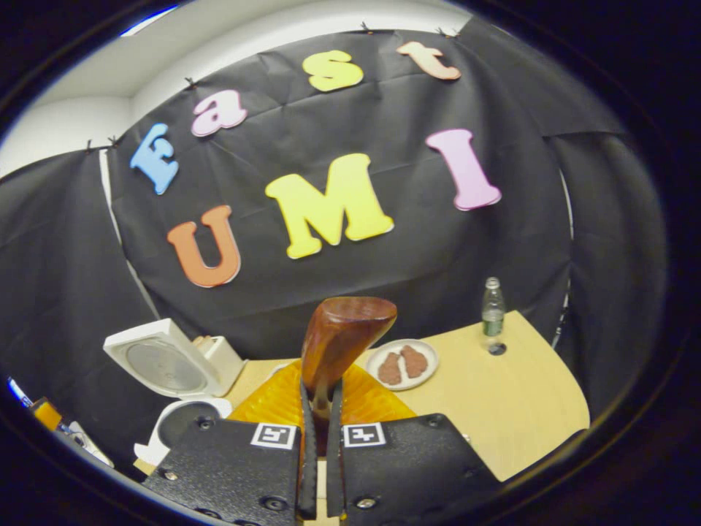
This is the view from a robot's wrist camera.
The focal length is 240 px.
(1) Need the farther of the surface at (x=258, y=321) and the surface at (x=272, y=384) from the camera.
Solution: surface at (x=258, y=321)
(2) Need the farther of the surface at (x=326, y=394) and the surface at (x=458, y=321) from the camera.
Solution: surface at (x=458, y=321)
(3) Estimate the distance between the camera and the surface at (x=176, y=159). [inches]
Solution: 26.3
